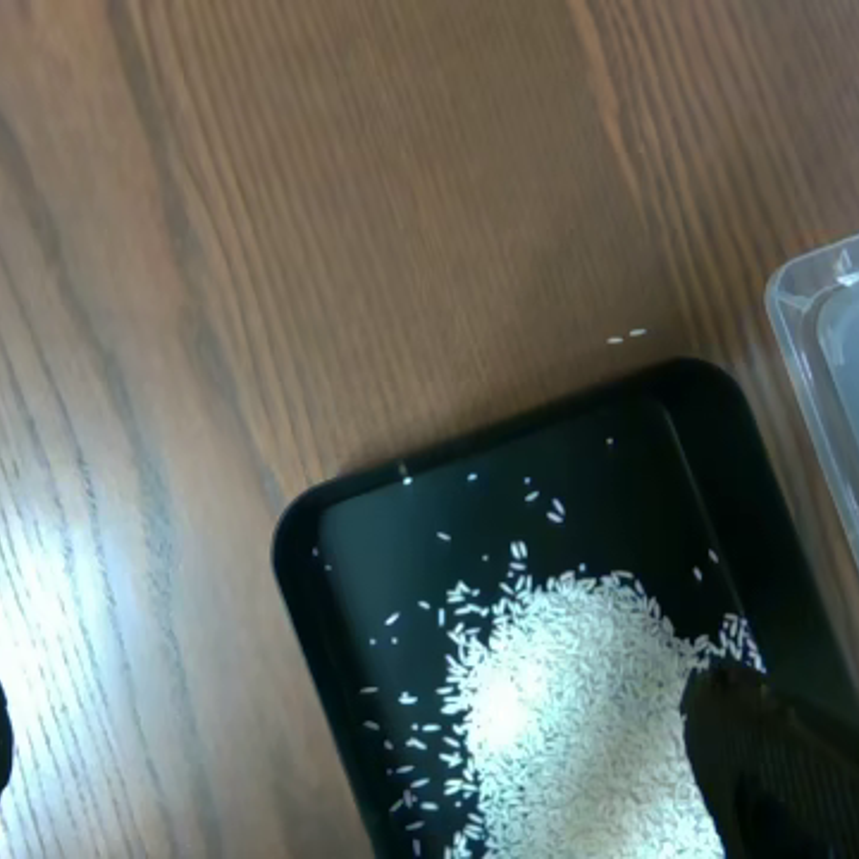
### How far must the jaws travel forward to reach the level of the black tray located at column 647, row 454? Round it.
Approx. 0.22 metres.

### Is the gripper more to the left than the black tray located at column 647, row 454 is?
Yes.

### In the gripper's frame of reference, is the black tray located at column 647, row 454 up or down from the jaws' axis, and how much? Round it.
0.08 metres down.

